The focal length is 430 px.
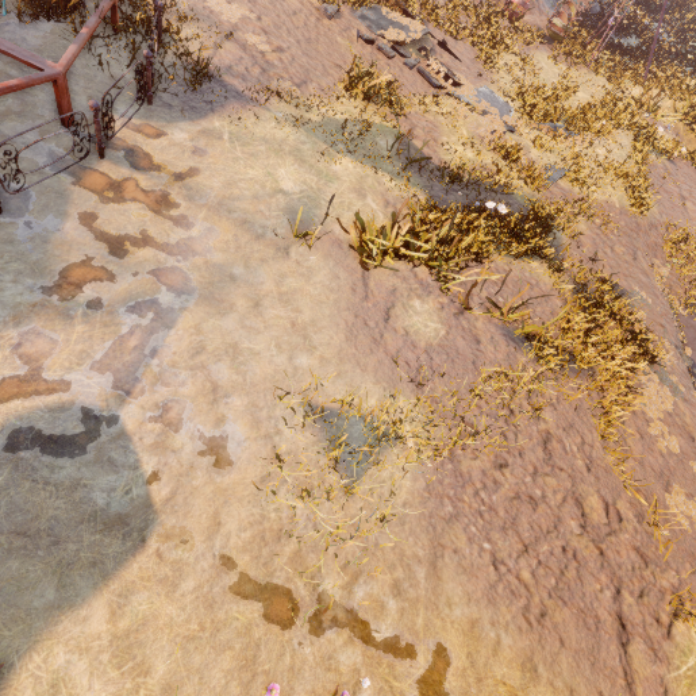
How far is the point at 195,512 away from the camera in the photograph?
196 inches

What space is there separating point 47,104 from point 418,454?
876 centimetres

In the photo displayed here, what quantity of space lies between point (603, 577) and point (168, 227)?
8.69m

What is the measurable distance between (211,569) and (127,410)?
7.24 ft

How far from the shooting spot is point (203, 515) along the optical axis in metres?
4.98

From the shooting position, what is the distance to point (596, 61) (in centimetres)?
2188

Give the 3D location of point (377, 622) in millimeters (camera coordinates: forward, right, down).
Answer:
(4944, 351, 3259)

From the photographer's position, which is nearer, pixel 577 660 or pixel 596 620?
pixel 577 660

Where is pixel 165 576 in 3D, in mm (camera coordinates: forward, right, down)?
(4523, -1970, 2475)

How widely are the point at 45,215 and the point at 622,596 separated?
10245mm

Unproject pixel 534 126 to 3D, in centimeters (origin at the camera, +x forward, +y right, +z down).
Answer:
(1507, 628, -742)

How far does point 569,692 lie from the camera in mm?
5165

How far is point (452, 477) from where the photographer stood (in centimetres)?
636

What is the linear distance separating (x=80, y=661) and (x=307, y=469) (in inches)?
113

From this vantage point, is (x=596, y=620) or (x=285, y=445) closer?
(x=285, y=445)

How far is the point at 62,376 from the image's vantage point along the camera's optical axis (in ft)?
17.5

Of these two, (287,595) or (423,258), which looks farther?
(423,258)

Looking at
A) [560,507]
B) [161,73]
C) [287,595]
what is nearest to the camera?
[287,595]

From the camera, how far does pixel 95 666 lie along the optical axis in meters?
3.93

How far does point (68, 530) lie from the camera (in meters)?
4.47

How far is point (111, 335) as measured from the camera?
5.85 m

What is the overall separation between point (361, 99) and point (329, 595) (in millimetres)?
12081

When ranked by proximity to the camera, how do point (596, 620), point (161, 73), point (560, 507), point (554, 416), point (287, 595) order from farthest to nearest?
point (161, 73) > point (554, 416) > point (560, 507) > point (596, 620) > point (287, 595)
